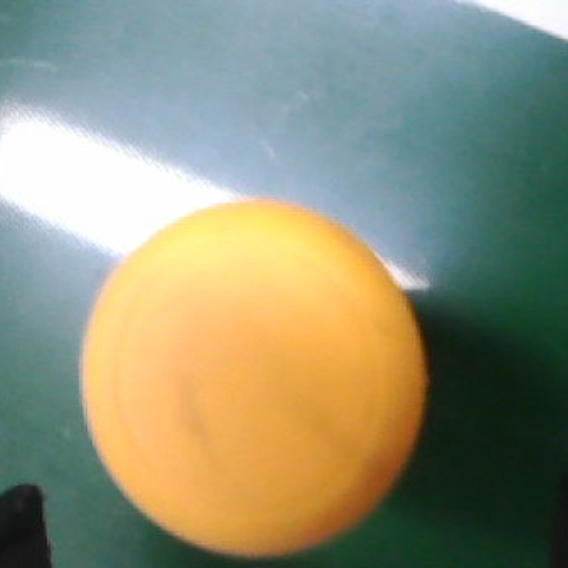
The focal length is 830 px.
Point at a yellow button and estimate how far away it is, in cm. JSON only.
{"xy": [256, 362], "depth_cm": 9.6}
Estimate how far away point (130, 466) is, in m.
0.099
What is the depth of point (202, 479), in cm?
9.6
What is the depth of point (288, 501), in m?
0.096
